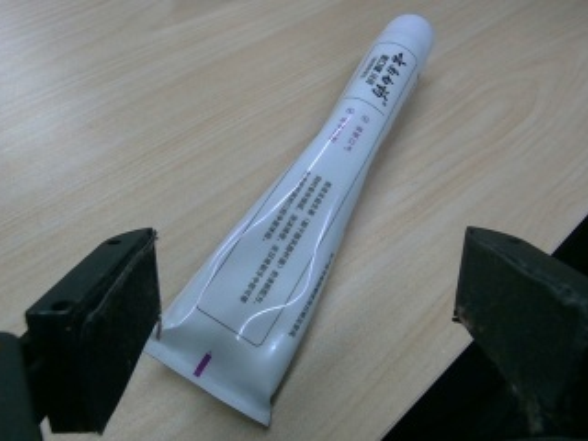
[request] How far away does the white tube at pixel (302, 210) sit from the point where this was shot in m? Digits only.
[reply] 0.144
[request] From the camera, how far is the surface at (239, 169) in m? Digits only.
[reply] 0.181
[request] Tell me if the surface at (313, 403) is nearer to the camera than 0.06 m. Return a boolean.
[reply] False
